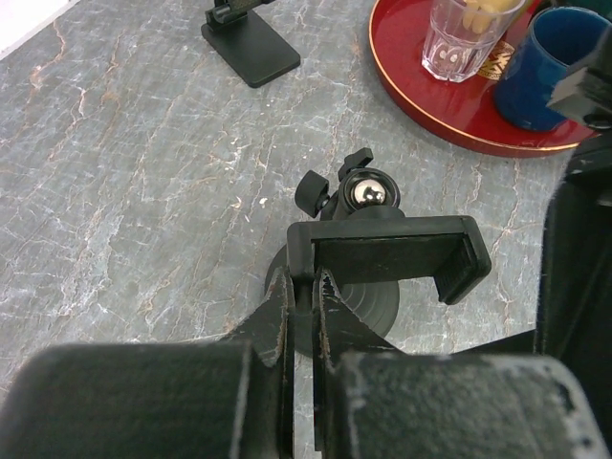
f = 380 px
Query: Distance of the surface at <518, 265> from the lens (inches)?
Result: About 13.3in.
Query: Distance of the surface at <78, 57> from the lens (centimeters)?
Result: About 42.2cm.
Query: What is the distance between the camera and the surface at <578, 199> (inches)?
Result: About 3.6in.
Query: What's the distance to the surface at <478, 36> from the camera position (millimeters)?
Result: About 369mm.
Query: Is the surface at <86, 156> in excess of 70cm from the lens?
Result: No.
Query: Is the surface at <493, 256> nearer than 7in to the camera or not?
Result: No.
